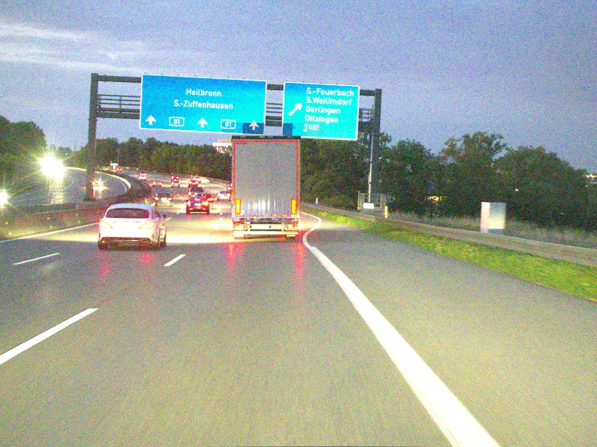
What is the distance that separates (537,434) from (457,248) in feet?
94.4

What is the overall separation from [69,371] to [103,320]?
500 centimetres

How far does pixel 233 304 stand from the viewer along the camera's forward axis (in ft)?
62.7

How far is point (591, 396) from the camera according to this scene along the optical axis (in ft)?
33.3

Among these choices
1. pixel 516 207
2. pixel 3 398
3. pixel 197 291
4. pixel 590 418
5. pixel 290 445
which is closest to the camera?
pixel 290 445

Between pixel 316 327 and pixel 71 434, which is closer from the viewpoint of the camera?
pixel 71 434

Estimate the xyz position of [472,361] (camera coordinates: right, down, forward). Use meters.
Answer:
(1.69, 1.33, 12.36)

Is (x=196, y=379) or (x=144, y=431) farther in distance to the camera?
(x=196, y=379)

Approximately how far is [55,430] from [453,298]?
1225 cm

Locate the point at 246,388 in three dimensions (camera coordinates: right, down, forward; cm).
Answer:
(-42, 135, 1050)

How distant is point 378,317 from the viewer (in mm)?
16933

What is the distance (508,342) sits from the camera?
1412 cm

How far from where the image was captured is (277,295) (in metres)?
21.0

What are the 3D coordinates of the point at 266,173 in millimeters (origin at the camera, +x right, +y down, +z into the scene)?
(-1147, -1815, 46068)

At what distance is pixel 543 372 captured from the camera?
11.6 m

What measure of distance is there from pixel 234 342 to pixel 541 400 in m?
4.76

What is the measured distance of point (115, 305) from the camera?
18.8 m

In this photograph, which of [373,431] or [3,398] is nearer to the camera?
[373,431]

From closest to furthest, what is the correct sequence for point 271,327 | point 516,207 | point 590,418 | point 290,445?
point 290,445 → point 590,418 → point 271,327 → point 516,207

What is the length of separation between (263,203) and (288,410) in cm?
3677

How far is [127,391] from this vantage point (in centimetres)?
1024

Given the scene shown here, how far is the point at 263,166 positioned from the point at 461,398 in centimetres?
3631

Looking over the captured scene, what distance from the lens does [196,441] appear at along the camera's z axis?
819 cm
